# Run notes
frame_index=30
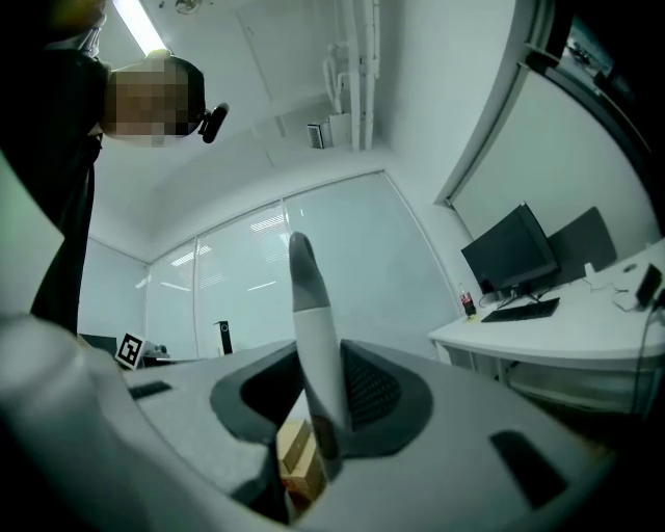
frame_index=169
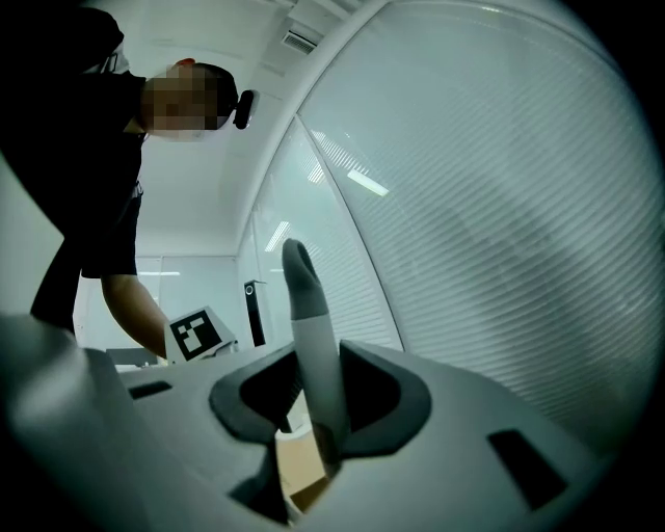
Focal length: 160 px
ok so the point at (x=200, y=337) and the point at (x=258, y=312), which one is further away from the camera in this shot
The point at (x=258, y=312)

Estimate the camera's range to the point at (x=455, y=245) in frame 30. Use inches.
43.5 inches

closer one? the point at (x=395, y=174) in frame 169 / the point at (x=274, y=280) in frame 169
The point at (x=395, y=174) in frame 169

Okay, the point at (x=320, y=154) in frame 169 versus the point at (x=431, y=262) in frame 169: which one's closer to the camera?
The point at (x=431, y=262) in frame 169

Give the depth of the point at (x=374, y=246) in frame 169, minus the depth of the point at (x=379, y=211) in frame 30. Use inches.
-31.7 inches

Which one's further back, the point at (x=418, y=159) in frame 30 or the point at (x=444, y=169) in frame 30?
The point at (x=418, y=159) in frame 30

